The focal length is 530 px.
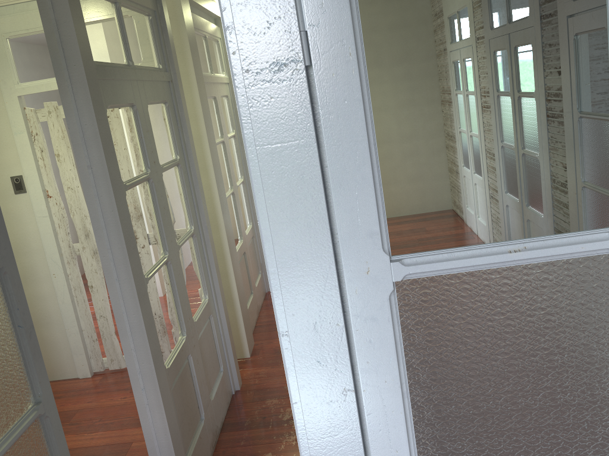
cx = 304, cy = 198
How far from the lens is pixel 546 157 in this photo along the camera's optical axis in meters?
0.81

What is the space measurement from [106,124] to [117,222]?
397mm

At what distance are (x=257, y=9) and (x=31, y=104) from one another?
6.53 meters

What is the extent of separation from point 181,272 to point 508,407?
7.28 feet

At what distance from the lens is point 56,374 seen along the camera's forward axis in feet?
13.6

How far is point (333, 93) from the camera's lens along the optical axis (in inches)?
31.4

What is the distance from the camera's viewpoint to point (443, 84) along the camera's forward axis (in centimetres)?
80

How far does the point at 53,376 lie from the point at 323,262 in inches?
160

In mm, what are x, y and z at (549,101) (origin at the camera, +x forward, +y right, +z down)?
(797, 370, -148)

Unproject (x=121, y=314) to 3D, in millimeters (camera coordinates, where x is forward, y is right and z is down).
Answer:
(2198, -763, 487)

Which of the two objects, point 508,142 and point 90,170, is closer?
point 508,142

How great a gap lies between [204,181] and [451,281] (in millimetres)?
3043

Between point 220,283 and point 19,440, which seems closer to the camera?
point 19,440

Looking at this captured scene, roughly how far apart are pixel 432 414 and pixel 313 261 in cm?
35

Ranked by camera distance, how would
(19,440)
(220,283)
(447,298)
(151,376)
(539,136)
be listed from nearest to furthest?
(539,136)
(447,298)
(19,440)
(151,376)
(220,283)

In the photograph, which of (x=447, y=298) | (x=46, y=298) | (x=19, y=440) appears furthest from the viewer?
(x=46, y=298)

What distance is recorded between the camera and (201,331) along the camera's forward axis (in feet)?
10.1

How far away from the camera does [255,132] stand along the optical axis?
0.80 m

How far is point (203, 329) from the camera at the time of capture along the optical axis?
10.3ft

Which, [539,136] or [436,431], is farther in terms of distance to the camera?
[436,431]

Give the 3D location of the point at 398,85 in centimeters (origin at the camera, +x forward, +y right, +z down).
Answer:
(80, 14, -17)

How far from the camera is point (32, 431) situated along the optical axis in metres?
1.43

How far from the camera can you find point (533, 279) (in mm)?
857
